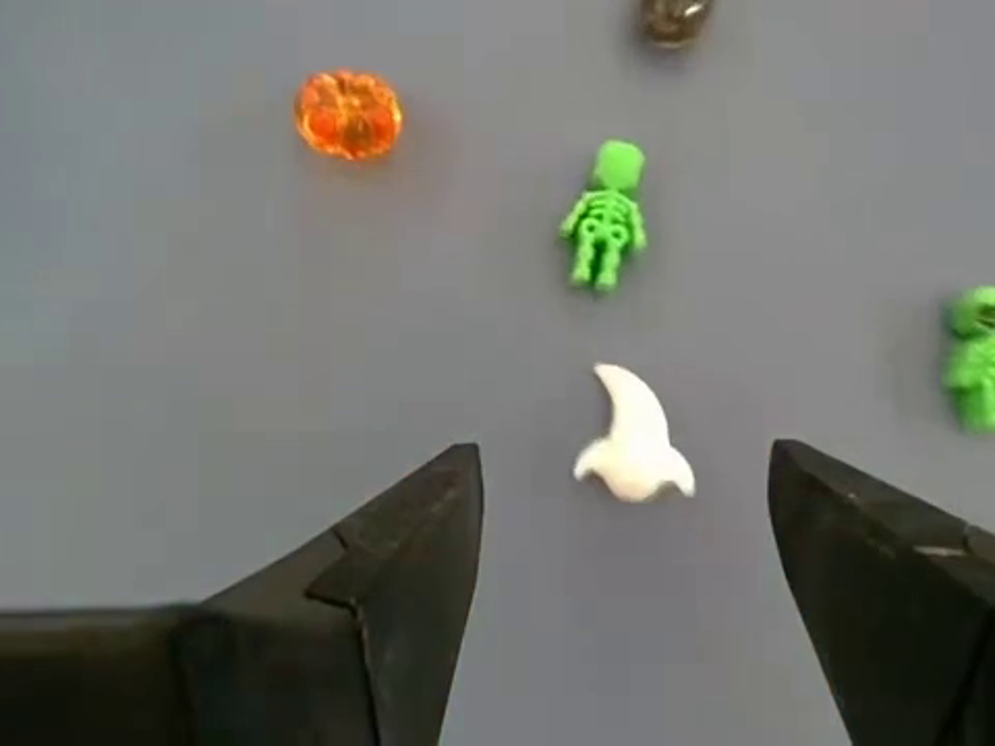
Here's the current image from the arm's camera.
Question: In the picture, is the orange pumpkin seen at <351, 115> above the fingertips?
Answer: yes

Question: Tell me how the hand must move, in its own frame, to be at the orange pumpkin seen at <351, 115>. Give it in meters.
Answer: left by 0.056, up by 0.057, forward by 0.064

